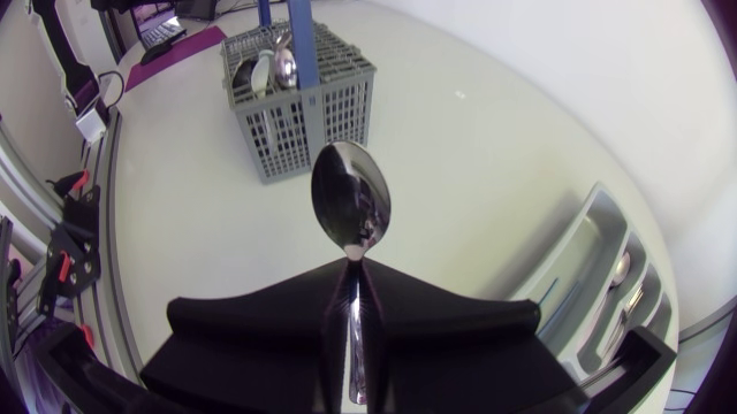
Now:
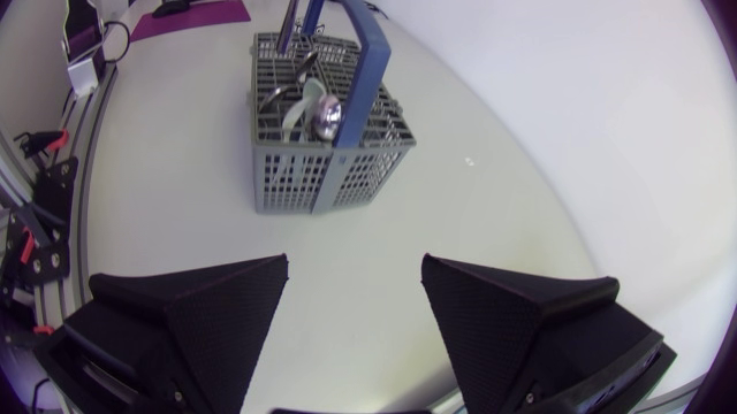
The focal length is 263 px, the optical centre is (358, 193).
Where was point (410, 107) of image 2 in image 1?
[391, 64]
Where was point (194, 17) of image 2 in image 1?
[177, 53]
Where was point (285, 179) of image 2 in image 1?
[273, 138]
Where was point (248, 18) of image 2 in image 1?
[224, 37]
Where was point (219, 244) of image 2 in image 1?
[233, 216]
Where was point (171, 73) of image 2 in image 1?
[169, 102]
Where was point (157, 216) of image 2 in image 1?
[177, 211]
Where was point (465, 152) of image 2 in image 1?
[456, 88]
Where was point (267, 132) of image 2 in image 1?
[242, 98]
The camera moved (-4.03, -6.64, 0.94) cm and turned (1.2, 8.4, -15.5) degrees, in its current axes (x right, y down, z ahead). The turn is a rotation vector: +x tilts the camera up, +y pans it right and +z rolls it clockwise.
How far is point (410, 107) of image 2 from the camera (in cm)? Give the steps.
Match in image 1: (391, 64)
Lens distortion: too large to triangulate
Depth by eye ≈ 50.0 cm
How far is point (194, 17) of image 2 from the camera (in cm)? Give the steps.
Match in image 1: (177, 53)
Lens distortion: too large to triangulate
Depth by eye ≈ 49.5 cm
